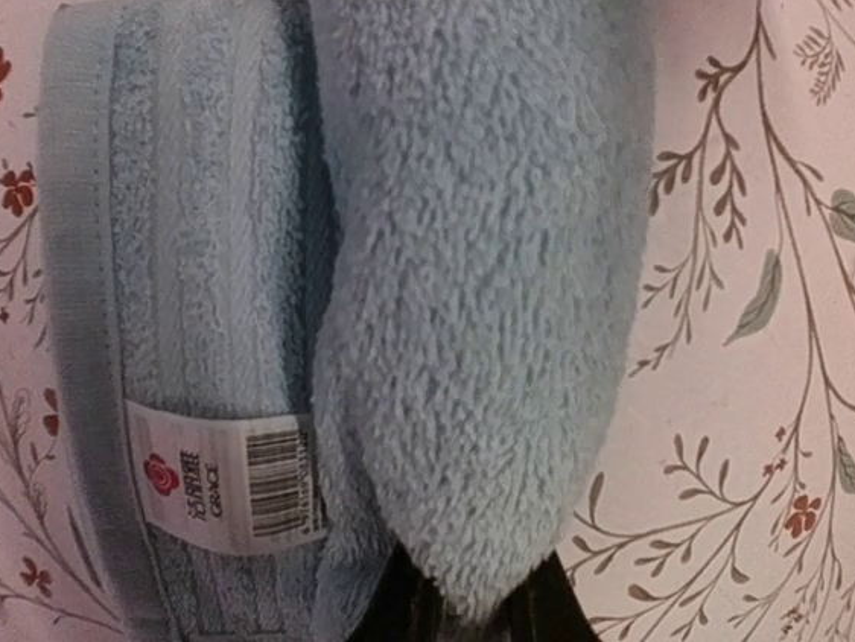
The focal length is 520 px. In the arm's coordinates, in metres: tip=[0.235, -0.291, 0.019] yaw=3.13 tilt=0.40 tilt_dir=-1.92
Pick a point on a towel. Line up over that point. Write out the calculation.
Towel: at (187, 204)
Spot straight below the gripper: (461, 486)
Gap right in the picture ≈ -0.050 m
Gap up in the picture ≈ 0.063 m
Picture right, in the arm's axes = (cos(yaw), sin(yaw)) = (cos(3.13), sin(3.13)) = (-1.000, 0.012)
Picture up, in the arm's axes = (-sin(yaw), cos(yaw)) = (-0.012, -1.000)
Move = gap right · picture right + gap up · picture up = -0.050 · (-1.000, 0.012) + 0.063 · (-0.012, -1.000) = (0.049, -0.064) m
Goal = tip + move = (0.235, -0.291) + (0.049, -0.064) = (0.284, -0.355) m
Length of the move = √(0.049² + (-0.064)²) = 0.081 m
Lined up before moving (within 0.02 m)? 0.081 ≥ 0.02, so no
